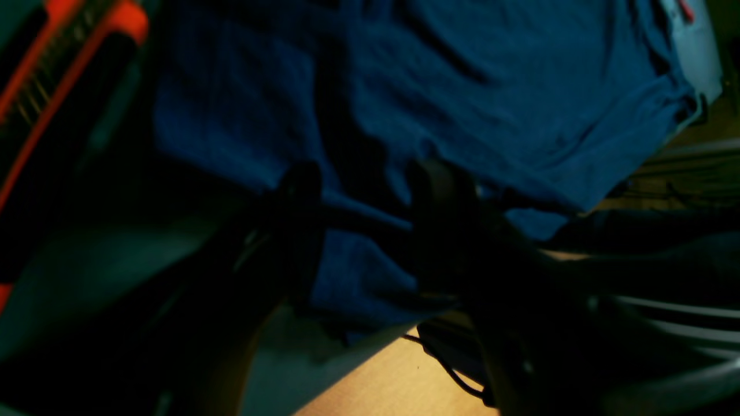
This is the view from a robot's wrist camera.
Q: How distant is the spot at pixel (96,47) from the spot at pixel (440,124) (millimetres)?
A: 166 millimetres
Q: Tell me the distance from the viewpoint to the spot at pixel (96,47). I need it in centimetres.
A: 10.4 centimetres
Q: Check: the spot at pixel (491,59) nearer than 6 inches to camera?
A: no
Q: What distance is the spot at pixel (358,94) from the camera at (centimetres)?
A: 16.5 centimetres
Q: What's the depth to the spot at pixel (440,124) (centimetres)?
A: 20.1 centimetres
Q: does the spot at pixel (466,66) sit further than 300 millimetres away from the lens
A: no
